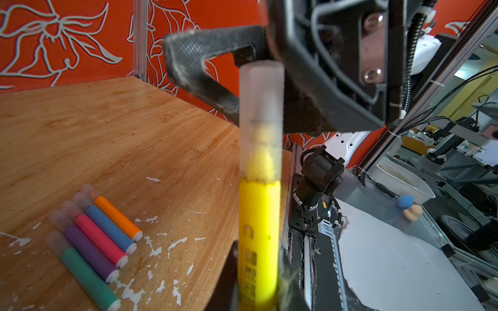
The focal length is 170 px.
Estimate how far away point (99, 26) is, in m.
0.56
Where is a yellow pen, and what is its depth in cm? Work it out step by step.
Location: (261, 164)
Opposite edges: (239, 185), (280, 185)
Size in pixels = 280 - 239 = 41 px
True size ≈ 1.4 cm
Depth = focal length × true size / size in pixels = 170 × 1.4 / 41 = 5.8 cm
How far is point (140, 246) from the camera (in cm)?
26.5
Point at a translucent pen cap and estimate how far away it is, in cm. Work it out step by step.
Location: (256, 127)
Opposite edges: (239, 121), (282, 121)
Size in pixels = 282 - 239 = 43 px
True size ≈ 1.4 cm
Depth = focal length × true size / size in pixels = 170 × 1.4 / 43 = 5.5 cm
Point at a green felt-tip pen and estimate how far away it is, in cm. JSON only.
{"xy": [106, 299], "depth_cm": 20.2}
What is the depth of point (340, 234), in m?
0.43
